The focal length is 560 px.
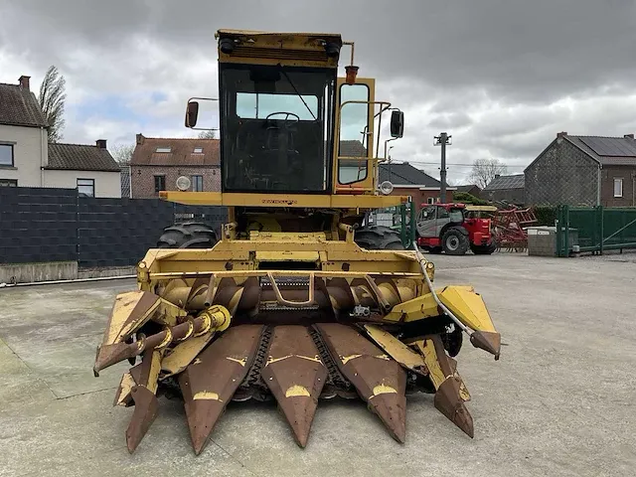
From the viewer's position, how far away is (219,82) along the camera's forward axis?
213 inches

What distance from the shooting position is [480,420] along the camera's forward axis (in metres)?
3.93

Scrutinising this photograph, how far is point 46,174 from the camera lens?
2897cm

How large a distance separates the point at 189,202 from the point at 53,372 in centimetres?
197

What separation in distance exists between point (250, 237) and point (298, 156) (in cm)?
91

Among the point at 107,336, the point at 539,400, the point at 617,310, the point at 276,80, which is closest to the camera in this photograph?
the point at 107,336

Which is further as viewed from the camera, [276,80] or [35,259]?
[35,259]

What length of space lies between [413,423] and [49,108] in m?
42.1

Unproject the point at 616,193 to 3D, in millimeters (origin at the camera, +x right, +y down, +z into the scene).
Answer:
(21754, -3294, 40938)

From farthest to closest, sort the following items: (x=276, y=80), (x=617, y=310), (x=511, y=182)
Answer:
(x=511, y=182) > (x=617, y=310) > (x=276, y=80)

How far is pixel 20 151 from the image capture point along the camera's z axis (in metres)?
28.0

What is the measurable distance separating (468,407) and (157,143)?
40121mm

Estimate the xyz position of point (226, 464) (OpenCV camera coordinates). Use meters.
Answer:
(-0.52, 1.28, 3.18)

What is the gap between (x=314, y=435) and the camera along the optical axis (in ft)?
11.7

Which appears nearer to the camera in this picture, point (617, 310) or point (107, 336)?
point (107, 336)

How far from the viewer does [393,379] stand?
393 cm

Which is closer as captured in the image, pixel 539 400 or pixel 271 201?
pixel 539 400

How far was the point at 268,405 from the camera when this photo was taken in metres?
4.03

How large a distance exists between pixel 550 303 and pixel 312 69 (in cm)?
594

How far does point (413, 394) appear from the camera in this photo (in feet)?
14.4

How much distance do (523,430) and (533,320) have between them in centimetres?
418

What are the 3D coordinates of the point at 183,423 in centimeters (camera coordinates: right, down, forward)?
(-91, 125, 379)

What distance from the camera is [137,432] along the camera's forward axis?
3389 millimetres
